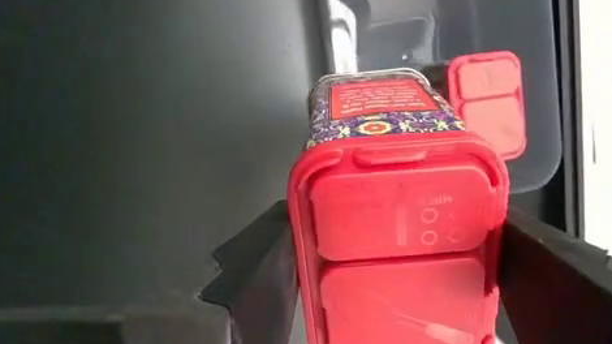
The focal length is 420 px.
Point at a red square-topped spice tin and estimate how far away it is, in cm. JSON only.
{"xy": [397, 252], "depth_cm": 8.5}
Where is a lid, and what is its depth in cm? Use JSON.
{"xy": [305, 263], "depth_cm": 8.7}
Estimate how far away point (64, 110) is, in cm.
28.3
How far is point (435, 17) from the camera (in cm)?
33.5
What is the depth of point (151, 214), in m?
0.30
